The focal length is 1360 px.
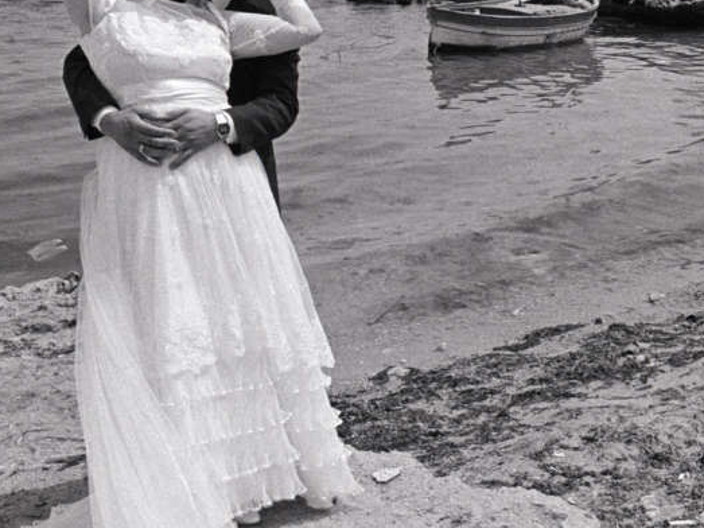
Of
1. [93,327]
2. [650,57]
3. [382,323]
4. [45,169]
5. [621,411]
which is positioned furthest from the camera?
[650,57]

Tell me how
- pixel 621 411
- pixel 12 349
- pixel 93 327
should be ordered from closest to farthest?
pixel 93 327
pixel 621 411
pixel 12 349

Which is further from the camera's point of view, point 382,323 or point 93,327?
point 382,323

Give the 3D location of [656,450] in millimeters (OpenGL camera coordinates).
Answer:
(728, -444, -3287)

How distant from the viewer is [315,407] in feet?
9.72

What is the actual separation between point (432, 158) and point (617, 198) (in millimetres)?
1504

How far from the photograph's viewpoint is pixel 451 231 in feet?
21.9

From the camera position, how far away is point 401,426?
3801 mm

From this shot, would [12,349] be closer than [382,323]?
Yes

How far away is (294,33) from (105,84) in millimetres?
416

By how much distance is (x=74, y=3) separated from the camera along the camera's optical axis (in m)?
2.73

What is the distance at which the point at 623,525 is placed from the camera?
292 cm

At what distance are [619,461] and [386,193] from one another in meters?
4.36

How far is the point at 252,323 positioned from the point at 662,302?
2.55 m

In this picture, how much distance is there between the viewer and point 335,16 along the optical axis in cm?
1265

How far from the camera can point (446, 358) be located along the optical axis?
4572 mm

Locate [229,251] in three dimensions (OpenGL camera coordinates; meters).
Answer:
(-0.25, 0.03, -2.79)

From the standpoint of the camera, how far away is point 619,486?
3.10m

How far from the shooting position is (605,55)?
11.3 meters

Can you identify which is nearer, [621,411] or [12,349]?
[621,411]

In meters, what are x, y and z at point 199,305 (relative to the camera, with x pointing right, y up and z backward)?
(-0.31, -0.08, -2.75)

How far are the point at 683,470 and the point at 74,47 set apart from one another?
1648 millimetres

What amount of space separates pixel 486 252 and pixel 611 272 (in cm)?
67
